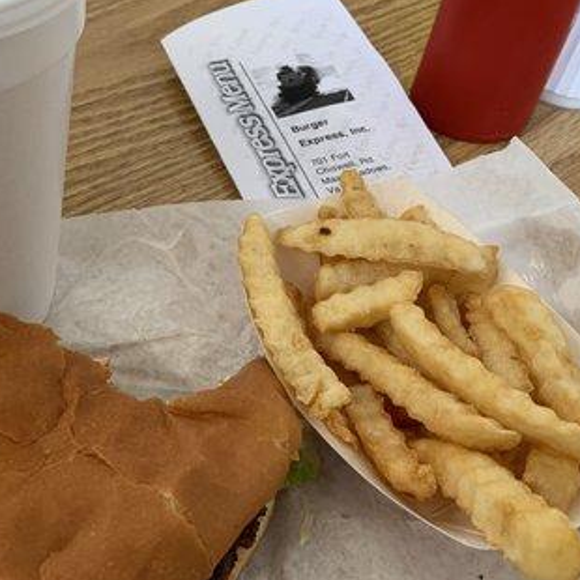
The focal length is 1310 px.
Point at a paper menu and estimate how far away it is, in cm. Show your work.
Position in the image: (298, 98)
Edge pixels: (171, 34), (448, 169)
Size in the image = sqrt((448 - 171)^2 + (169 - 34)^2) = 308 px
True size ≈ 11.1 cm
Distance from the camera = focal length * true size / size in the image = 1310 * 11.1 / 308 = 47.2 cm
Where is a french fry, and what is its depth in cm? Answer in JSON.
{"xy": [498, 393], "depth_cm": 32.8}
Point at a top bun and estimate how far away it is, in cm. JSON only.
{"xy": [64, 479], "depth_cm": 33.0}
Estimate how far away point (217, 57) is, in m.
0.489
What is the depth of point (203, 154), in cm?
45.7
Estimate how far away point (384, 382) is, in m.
0.343
